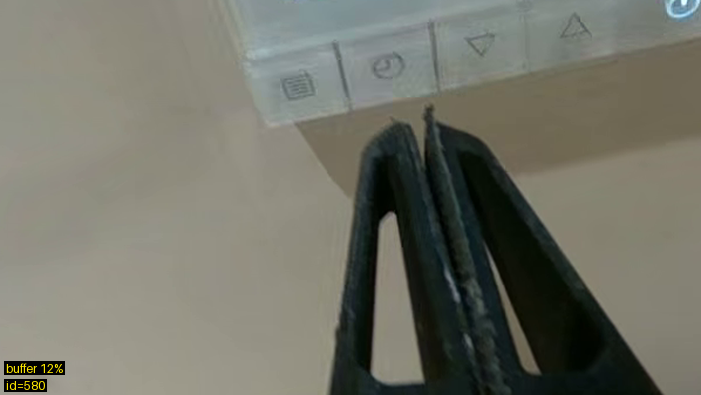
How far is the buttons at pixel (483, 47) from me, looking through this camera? It's 12.3 cm away.
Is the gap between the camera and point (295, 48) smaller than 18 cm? yes
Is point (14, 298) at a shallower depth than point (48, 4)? no
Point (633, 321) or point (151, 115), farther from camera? The farther one is point (633, 321).
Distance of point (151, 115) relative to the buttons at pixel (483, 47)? Straight line: 8.2 cm.
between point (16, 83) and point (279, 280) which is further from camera My answer is point (279, 280).
